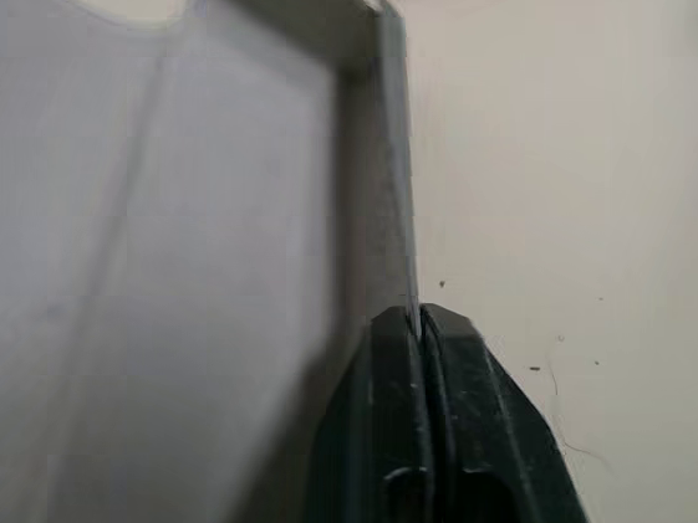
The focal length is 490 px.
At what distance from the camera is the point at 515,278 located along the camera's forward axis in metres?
0.12

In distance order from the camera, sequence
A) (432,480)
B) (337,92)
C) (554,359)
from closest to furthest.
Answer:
(432,480), (554,359), (337,92)

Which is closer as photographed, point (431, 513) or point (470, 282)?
point (431, 513)

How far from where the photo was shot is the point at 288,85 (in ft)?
0.47

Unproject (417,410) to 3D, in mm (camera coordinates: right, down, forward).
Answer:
(9, 19, 62)

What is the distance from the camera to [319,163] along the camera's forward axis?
13.6 centimetres

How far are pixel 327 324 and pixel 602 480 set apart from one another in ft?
0.20

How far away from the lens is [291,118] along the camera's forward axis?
140 mm

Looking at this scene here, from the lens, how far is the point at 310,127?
14.1 cm

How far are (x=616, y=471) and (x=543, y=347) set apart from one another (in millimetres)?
28

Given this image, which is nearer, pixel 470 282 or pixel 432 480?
pixel 432 480

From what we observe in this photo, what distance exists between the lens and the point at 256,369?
0.10 metres

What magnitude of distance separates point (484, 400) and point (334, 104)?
4.20 inches

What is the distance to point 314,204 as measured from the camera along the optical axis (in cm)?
12.7

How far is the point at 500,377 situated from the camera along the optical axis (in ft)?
0.23

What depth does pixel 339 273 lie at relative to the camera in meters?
0.11

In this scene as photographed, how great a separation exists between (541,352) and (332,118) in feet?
0.28

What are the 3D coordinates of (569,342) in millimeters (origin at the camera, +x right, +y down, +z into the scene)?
(49, 18, 107)

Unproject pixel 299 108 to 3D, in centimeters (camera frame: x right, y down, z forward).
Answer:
(-1.4, -4.4, 14.2)

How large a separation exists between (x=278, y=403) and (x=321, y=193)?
0.06 m

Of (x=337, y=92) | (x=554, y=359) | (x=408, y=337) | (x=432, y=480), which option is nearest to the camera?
(x=432, y=480)

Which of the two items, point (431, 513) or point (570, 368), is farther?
point (570, 368)
